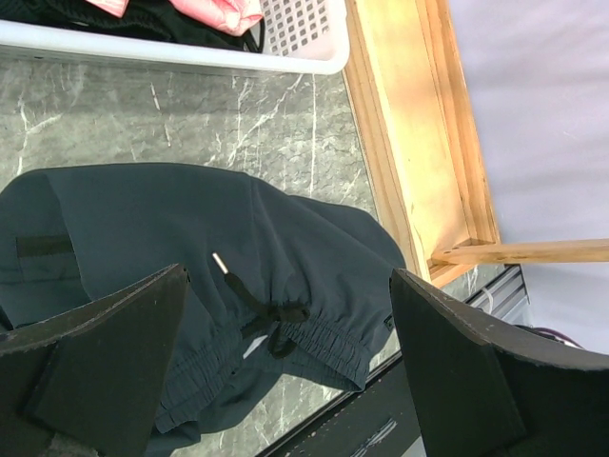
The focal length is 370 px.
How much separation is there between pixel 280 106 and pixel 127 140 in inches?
7.30

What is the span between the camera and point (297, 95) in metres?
0.466

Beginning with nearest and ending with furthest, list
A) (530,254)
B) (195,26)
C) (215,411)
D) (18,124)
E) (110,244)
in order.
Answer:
(110,244) < (18,124) < (195,26) < (215,411) < (530,254)

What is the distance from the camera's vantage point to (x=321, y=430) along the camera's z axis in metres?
0.438

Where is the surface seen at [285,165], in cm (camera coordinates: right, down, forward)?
(-2.1, -7.8, 44.6)

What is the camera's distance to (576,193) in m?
0.667

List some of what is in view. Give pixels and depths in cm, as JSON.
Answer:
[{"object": "elastic waistband", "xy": [328, 343], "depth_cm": 37.5}]

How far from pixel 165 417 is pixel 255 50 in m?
0.373

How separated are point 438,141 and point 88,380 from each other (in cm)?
64.7

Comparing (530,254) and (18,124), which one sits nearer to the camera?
(18,124)

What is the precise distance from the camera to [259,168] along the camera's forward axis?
0.423m

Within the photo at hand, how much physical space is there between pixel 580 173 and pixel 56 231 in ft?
2.572

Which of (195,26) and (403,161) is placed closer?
(195,26)

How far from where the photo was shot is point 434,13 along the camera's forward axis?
2.068 feet

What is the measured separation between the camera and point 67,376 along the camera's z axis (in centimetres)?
7.4

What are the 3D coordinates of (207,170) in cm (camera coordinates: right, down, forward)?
(-8.2, -5.2, 32.1)

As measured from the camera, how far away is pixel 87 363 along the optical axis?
8.1 centimetres

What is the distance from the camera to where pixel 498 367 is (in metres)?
0.068
